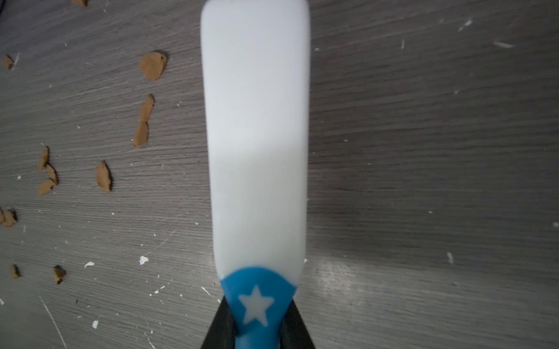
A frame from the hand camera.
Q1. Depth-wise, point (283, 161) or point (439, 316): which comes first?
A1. point (283, 161)

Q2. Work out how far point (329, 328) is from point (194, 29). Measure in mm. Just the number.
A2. 205

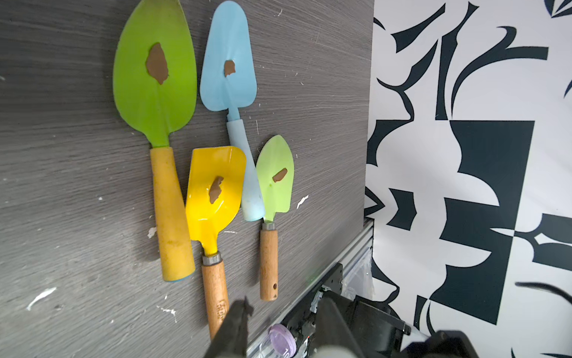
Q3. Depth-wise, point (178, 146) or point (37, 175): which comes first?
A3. point (37, 175)

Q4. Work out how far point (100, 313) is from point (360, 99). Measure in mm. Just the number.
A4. 528

